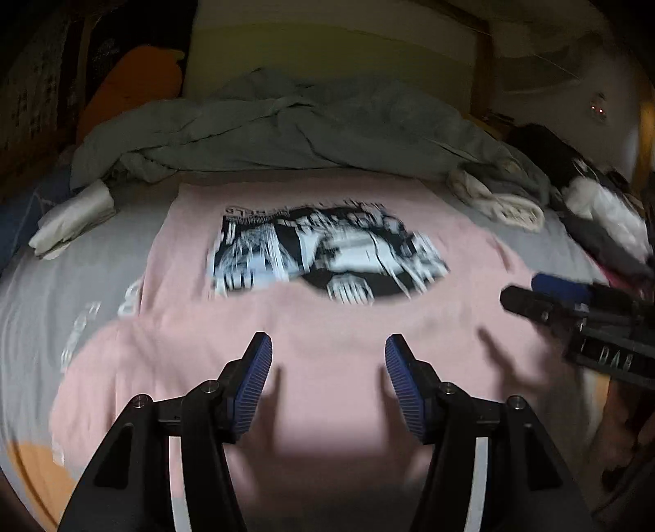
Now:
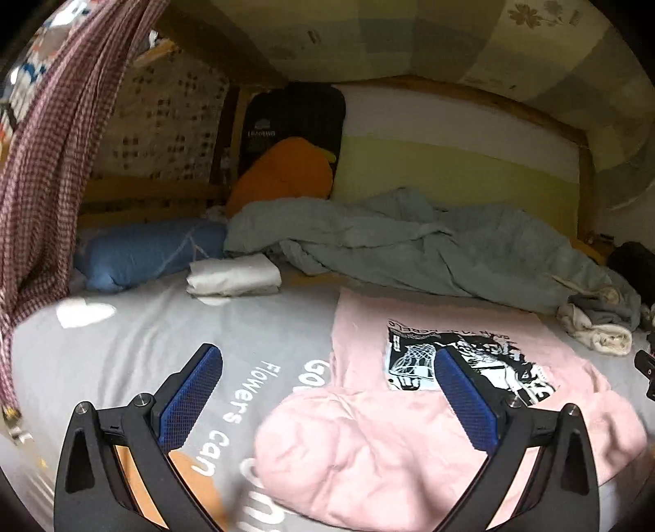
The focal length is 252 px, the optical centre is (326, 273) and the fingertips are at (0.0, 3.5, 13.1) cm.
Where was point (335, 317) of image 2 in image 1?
[164, 221]
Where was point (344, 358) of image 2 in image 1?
[158, 270]
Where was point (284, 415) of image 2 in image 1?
[72, 375]
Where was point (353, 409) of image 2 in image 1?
[152, 338]
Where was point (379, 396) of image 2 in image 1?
[194, 310]
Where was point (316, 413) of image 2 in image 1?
[102, 359]
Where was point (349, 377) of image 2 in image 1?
[161, 293]
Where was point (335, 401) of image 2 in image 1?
[126, 334]
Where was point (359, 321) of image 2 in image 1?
[190, 218]
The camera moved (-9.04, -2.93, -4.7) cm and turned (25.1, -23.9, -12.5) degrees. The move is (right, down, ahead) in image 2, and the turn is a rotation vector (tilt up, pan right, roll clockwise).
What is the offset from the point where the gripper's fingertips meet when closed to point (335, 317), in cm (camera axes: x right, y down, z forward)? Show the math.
Same point in image 1: (164, 221)
Lens distortion: too large to triangulate
Depth by eye: about 38.6 cm
Right of the camera: about 1.4 cm
Down from the camera: about 6.9 cm
From the fingertips = (right, down, depth) - fingertips = (1.4, 6.9, 38.6) - (0.0, 3.5, 13.1) = (1.4, 3.4, 25.5) cm
Would the fingertips close on that exact spot? no
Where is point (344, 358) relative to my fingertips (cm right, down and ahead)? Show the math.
Same point in image 1: (158, 270)
Lens distortion: too large to triangulate
Depth by eye: about 28.0 cm
Right of the camera: about 2.1 cm
Down from the camera: about 9.9 cm
From the fingertips = (right, down, depth) - fingertips = (2.1, 9.9, 28.0) - (0.0, 3.5, 13.1) = (2.1, 6.4, 14.9) cm
Would the fingertips close on that exact spot? no
